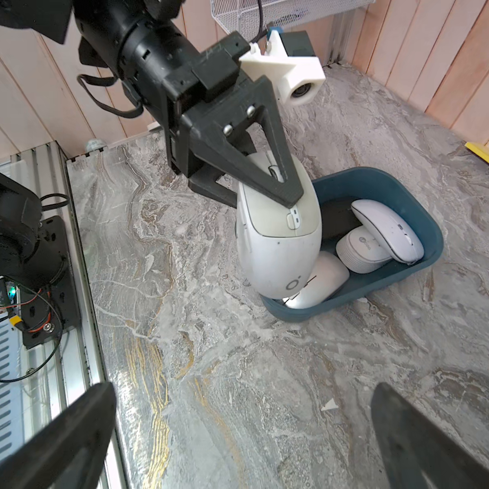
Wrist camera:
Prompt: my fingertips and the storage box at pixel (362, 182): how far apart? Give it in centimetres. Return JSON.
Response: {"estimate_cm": 39.2}

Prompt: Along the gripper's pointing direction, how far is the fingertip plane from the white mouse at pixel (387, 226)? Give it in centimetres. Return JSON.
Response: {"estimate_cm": 26.9}

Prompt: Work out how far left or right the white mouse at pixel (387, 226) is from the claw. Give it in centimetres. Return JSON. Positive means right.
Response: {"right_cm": 18.7}

